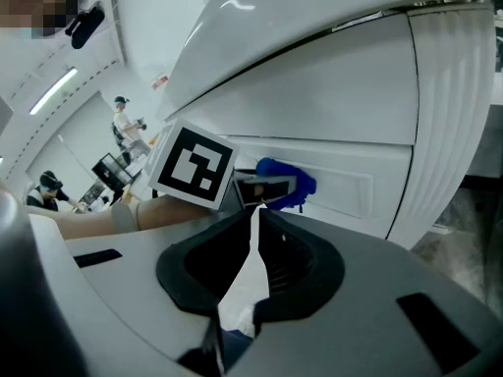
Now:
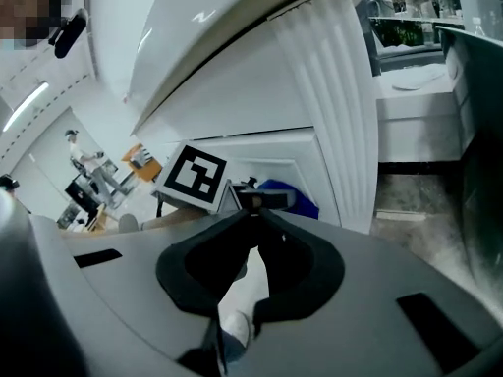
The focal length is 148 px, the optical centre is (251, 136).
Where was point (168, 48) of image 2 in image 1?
[268, 17]
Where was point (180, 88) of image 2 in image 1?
[237, 78]
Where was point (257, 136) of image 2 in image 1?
[334, 146]
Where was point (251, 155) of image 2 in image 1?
[317, 164]
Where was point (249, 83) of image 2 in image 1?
[352, 84]
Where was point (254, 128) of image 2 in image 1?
[336, 136]
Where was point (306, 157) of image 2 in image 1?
[388, 175]
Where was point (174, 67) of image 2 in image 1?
[267, 48]
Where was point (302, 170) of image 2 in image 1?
[375, 186]
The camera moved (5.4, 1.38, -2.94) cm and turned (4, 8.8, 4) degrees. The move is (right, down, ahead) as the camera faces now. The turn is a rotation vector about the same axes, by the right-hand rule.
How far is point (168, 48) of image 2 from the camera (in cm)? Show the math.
In image 1: (268, 17)
Lens distortion: too large to triangulate
Depth ≈ 8.9 cm
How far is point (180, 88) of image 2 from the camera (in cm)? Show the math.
In image 1: (237, 78)
Lens distortion: too large to triangulate
Depth ≈ 18.9 cm
